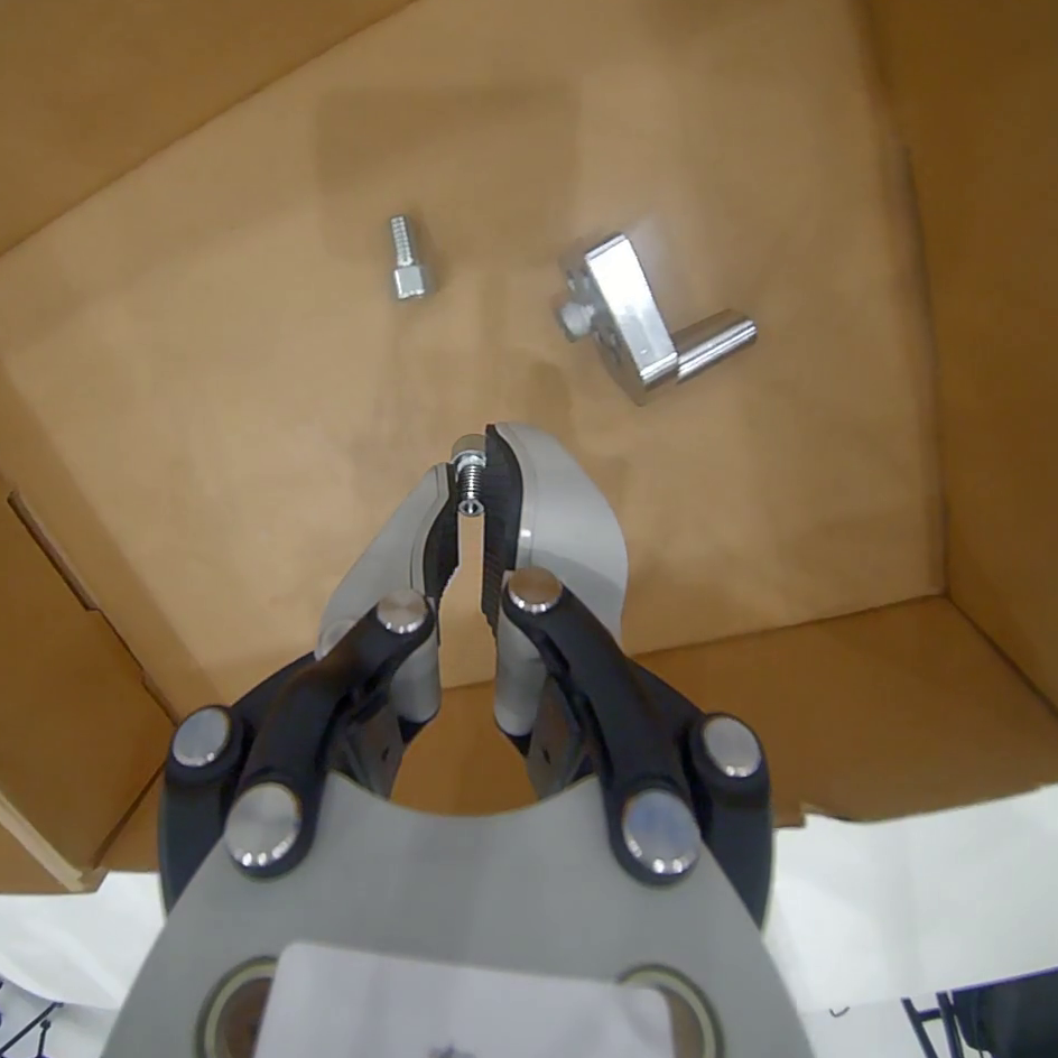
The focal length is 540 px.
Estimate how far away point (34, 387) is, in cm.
17.7
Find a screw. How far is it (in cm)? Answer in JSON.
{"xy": [410, 276], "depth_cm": 13.6}
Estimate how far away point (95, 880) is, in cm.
18.8
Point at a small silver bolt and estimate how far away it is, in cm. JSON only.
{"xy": [470, 452], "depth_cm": 12.5}
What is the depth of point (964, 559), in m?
0.14
